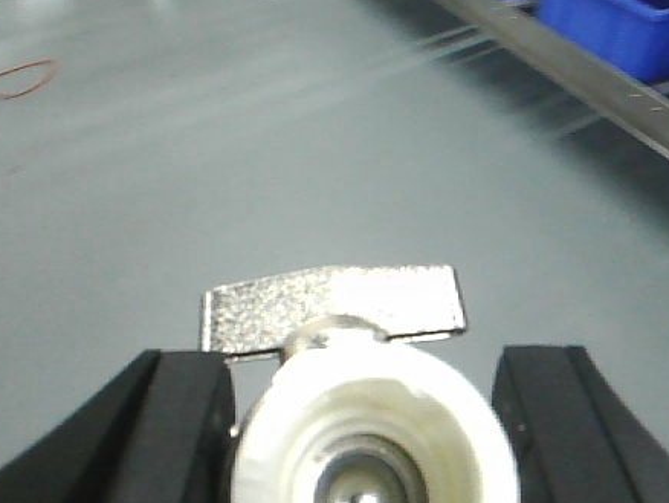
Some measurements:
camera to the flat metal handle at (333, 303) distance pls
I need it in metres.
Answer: 0.19
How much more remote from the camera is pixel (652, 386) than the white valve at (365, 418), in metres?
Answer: 1.29
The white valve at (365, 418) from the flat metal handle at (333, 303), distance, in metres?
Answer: 0.07
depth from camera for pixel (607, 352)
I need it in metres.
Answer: 1.47
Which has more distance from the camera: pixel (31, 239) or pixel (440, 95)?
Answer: pixel (440, 95)
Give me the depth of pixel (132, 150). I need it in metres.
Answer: 2.00
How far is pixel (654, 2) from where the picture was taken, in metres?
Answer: 1.91
